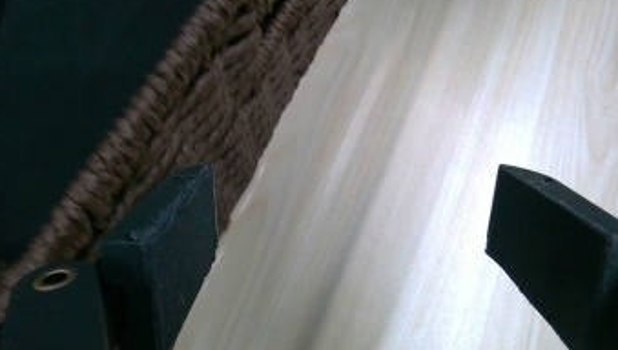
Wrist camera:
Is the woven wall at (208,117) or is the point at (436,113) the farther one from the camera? point at (436,113)
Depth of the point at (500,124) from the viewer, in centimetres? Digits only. 23.0
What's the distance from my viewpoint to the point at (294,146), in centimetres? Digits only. 23.2
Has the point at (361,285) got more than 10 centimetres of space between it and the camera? yep
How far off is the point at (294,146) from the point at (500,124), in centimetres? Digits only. 12.2
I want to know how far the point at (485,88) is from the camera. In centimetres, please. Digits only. 23.9
